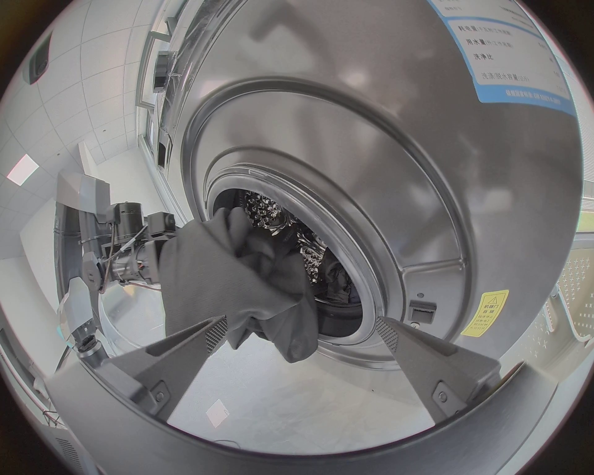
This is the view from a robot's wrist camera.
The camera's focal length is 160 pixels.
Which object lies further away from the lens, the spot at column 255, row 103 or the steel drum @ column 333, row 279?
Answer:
the steel drum @ column 333, row 279
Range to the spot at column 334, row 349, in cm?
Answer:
roughly 26.9 cm
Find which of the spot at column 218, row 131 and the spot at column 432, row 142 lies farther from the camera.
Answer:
the spot at column 218, row 131
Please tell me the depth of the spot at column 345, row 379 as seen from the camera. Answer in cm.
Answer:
roughly 39.2 cm
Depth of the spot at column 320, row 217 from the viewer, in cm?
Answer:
roughly 11.3 cm
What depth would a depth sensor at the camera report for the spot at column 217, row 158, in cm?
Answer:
roughly 15.8 cm
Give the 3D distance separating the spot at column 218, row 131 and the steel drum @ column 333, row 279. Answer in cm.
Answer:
roughly 31.0 cm
